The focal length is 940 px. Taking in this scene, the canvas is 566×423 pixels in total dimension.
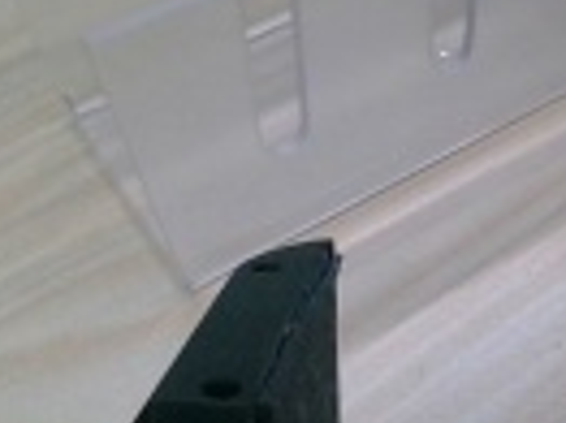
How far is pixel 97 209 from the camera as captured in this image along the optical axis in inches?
8.81

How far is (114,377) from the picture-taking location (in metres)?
0.20

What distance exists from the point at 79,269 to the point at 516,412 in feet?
0.32

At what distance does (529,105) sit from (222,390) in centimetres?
15.5

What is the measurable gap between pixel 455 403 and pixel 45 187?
0.11 meters

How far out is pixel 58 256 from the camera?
217mm

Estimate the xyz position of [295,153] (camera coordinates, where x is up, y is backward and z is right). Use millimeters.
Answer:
(11, -190, 3)

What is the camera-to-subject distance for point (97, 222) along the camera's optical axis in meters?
0.22

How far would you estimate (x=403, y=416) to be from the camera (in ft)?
0.58

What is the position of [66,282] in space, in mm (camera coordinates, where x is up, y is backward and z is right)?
(-16, -212, -44)

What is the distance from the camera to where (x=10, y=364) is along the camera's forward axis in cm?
20.1

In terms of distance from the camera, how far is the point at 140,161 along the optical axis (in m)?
0.17

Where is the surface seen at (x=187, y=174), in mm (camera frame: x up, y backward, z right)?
(6, -180, -16)

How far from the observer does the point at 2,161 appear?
238 mm

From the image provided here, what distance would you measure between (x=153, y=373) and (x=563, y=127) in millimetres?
109

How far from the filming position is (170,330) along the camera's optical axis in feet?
0.66
